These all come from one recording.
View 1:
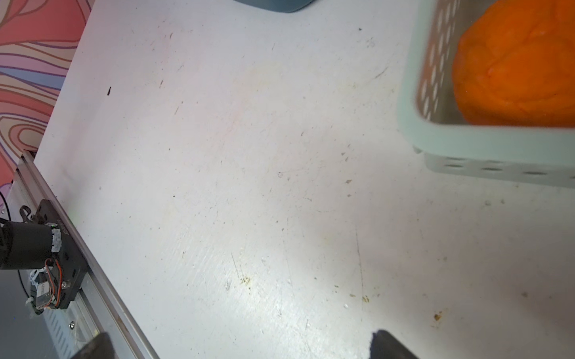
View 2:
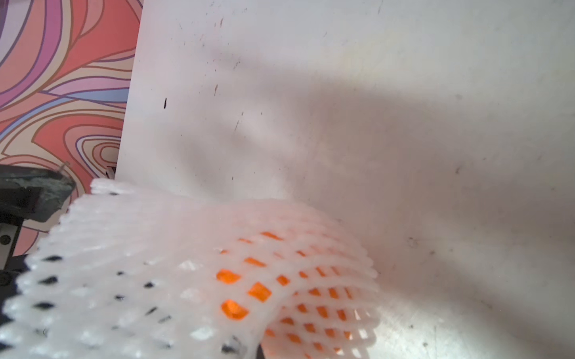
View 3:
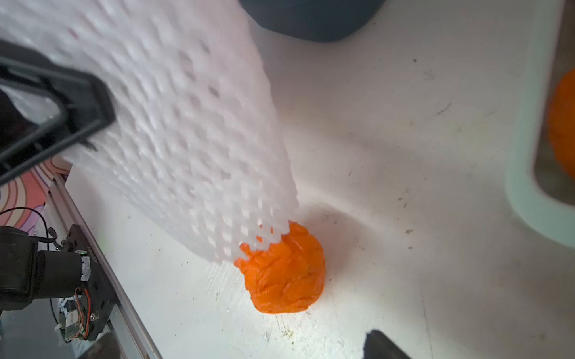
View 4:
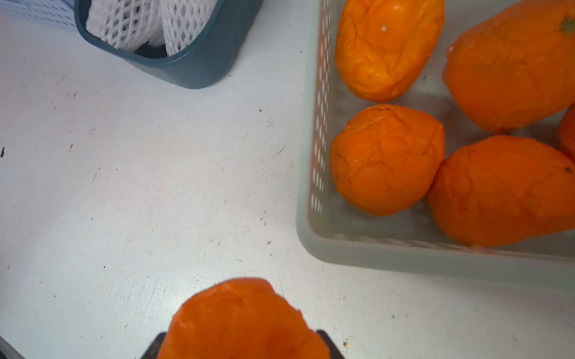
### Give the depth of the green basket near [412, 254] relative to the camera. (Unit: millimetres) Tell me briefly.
It's 135mm away.

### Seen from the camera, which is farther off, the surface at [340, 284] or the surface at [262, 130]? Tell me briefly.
The surface at [262, 130] lies farther out.

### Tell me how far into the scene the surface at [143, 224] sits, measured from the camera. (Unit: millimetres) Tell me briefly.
253mm or so.

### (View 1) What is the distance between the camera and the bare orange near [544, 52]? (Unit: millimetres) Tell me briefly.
Roughly 125mm from the viewpoint.

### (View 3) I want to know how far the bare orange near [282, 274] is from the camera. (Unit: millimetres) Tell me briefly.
154mm or so.

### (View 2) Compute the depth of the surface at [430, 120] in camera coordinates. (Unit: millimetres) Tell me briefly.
Somewhere near 139mm.

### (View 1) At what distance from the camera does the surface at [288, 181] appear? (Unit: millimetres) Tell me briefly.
The depth is 223mm.

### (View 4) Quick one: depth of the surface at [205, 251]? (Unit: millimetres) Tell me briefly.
Somewhere near 238mm.

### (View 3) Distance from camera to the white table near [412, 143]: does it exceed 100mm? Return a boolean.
True

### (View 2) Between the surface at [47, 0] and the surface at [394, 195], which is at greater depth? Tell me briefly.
The surface at [47, 0] is further away.

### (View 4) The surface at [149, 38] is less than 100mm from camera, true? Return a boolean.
False

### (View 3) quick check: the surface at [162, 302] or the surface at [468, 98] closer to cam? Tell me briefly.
It's the surface at [468, 98].

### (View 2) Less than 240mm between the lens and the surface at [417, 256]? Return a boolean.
True

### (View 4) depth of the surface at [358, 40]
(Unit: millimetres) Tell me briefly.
Approximately 193mm.

